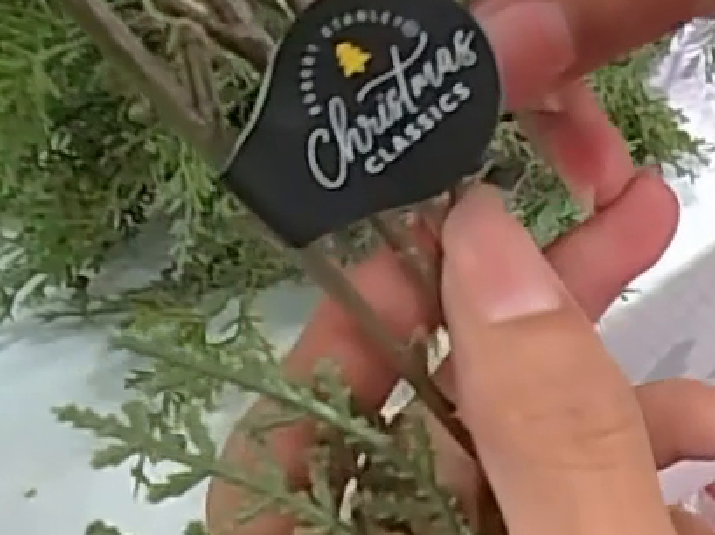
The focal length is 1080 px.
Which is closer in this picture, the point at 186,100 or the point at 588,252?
the point at 588,252

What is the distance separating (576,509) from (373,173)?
4.3cm

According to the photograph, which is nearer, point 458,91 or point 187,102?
point 458,91

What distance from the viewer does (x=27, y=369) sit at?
1.493 ft

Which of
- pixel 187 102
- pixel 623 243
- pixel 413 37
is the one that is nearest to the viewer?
pixel 413 37

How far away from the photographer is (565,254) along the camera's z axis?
0.494 ft

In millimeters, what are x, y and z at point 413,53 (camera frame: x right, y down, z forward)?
(6, -23, 115)

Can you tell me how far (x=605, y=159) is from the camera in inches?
5.86

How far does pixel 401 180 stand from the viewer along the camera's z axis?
121 millimetres

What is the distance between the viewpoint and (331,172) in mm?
119

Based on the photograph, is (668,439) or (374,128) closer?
(374,128)

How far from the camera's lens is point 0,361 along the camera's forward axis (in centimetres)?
45.8

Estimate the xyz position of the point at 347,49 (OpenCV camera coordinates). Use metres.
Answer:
(-0.001, -0.023, 0.115)

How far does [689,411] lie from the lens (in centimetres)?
15.1

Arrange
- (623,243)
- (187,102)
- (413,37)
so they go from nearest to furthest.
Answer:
(413,37), (623,243), (187,102)

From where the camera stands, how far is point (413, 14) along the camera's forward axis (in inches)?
4.46

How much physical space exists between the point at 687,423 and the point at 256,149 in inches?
2.97

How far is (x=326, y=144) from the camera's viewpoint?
118mm

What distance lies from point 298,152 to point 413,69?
16mm

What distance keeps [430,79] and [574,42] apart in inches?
0.99

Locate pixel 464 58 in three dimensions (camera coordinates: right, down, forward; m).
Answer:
(0.012, -0.023, 0.115)
